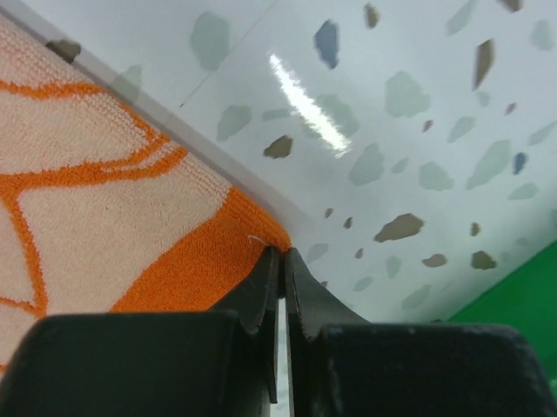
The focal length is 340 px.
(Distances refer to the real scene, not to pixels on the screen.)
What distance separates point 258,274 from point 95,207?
0.08 metres

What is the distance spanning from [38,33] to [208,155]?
0.218ft

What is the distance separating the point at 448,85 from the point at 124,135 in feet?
0.43

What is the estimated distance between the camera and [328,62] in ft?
0.42

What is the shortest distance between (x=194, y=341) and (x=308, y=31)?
0.393 feet

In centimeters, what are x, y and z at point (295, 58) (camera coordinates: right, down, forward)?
(0.4, -5.7, 12.5)

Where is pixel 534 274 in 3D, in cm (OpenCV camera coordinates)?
(13.6, 3.3, 18.4)

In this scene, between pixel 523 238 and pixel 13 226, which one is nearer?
pixel 13 226

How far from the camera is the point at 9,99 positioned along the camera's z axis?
0.12m

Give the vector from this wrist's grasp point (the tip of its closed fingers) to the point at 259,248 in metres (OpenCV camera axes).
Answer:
(-0.010, -0.002, 0.005)

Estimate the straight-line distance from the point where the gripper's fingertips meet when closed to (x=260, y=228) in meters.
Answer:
0.01

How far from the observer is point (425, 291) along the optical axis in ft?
0.63

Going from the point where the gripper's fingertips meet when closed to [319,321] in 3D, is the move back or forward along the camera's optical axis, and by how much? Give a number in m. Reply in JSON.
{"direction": "back", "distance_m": 0.077}

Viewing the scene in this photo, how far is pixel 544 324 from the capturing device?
0.16 meters

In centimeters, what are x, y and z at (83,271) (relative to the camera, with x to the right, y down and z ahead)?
(-9.3, 2.7, 15.6)

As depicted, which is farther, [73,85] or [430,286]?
[430,286]

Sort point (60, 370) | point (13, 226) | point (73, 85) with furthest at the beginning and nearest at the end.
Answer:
point (13, 226) → point (73, 85) → point (60, 370)

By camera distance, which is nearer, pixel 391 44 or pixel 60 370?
pixel 60 370

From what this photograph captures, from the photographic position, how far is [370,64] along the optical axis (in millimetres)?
130

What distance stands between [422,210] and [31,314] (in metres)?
0.19

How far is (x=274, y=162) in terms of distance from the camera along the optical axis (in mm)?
143

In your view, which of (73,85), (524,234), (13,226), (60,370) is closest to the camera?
(60,370)

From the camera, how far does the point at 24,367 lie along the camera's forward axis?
30 mm

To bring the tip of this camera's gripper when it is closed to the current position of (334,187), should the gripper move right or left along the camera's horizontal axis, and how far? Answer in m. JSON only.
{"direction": "right", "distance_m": 0.023}

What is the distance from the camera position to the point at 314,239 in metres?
0.16

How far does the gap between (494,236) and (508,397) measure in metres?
0.18

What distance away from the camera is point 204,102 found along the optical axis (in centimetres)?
12.8
